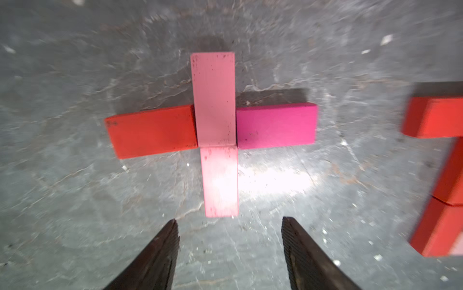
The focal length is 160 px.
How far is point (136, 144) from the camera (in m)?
0.117
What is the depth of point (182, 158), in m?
0.138
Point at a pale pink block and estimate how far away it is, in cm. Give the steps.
Position in the image: (219, 180)
Endpoints: (218, 146), (222, 217)
Size in pixels = √((222 − 218)² + (217 − 146)²) = 71 px
Real size ≈ 5.9 cm
Distance from the camera = focal length × real size ÷ size in pixels = 160 × 5.9 ÷ 71 = 13.3 cm
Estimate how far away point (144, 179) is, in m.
0.141
